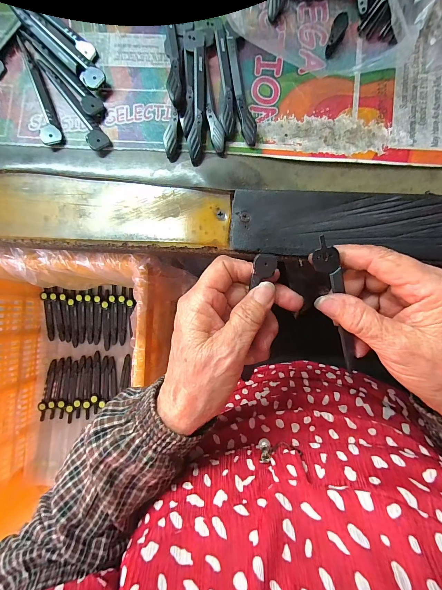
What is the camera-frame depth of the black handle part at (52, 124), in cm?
23.1
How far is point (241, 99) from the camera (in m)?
0.212
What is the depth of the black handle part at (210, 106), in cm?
21.6
